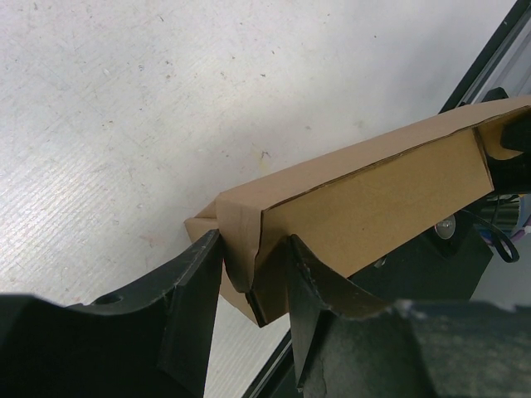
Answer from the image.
the box at 373,195 camera range (inches): 6.5
sideways offset of the box at 373,195 from fingertips (inches; count right as positive): 2.4
